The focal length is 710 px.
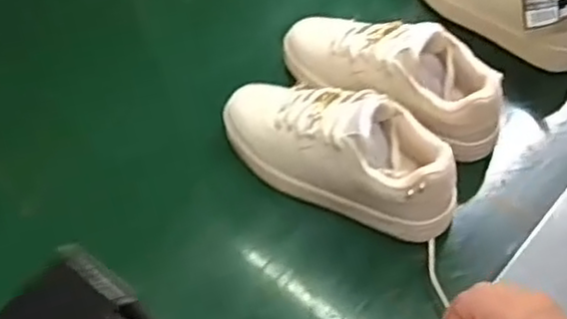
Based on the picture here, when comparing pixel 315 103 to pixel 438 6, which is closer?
pixel 315 103

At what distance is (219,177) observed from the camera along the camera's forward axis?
2.483ft

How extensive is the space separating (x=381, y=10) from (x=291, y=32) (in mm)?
136

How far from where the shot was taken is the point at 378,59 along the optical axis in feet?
2.231

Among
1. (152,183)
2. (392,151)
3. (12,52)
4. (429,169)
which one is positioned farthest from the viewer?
(12,52)

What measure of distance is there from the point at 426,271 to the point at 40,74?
0.507 m

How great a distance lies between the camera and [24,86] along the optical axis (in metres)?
0.846

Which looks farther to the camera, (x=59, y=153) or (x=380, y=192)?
(x=59, y=153)

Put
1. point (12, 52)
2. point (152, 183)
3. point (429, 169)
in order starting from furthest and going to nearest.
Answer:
point (12, 52) → point (152, 183) → point (429, 169)

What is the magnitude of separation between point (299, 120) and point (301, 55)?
0.382 feet

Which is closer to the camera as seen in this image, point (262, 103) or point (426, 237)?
point (426, 237)

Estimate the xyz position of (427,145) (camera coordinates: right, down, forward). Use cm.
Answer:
(13.4, -1.3, 64.8)

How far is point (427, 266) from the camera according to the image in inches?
25.18

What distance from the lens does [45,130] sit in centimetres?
78.9

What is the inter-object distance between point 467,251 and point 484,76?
173 mm

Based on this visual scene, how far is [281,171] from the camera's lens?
69.9 centimetres

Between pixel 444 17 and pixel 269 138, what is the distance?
0.275 m

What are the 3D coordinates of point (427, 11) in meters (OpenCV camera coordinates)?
(0.171, -0.175, 0.824)

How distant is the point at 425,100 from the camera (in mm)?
669

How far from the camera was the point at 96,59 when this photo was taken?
2.822 feet

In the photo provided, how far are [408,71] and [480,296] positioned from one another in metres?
0.287

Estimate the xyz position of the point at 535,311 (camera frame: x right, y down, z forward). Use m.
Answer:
(0.150, 0.091, 0.409)

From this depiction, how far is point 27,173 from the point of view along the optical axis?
2.501ft
